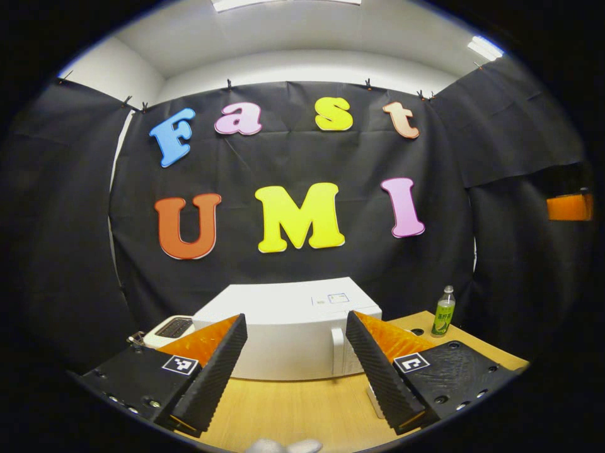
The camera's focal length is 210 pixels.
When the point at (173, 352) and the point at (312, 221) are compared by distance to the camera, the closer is the point at (173, 352).
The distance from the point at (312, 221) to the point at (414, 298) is 62.6 cm.
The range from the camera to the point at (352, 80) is 88.7 cm.
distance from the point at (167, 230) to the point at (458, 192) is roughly 140.1 cm
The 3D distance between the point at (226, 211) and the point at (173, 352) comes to 74.9 cm.
